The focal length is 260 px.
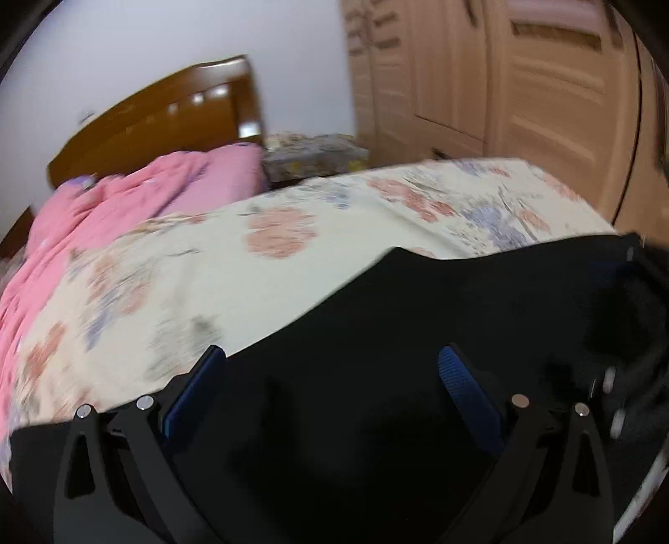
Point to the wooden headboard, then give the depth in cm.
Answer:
(167,113), 104.0 cm

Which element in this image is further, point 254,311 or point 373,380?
point 254,311

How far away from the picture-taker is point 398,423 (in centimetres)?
12.0

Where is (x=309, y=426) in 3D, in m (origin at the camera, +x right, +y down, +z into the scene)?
(-0.013, 0.084, 0.126)

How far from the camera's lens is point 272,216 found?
326 mm

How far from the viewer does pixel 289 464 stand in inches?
4.37

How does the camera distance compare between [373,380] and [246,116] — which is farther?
[246,116]

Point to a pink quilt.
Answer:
(105, 218)

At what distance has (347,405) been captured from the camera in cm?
13.2

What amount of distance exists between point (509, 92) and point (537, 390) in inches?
24.84

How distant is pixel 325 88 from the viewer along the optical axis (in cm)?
129.9

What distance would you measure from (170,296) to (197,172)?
91.4cm

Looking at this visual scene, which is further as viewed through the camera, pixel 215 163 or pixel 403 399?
pixel 215 163

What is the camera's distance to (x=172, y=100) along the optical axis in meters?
1.01

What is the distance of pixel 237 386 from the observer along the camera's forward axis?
145 mm

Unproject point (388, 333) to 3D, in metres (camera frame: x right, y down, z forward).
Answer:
(0.036, 0.037, 0.160)

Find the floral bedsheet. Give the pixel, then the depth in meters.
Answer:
(251, 260), 0.268 meters

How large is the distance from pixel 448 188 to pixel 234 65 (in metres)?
1.45

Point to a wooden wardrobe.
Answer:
(523,84)

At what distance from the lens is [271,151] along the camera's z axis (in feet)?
4.35

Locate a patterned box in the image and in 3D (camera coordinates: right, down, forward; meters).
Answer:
(314, 155), at (-0.096, -0.623, 1.228)

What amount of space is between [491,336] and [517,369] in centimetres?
3.1
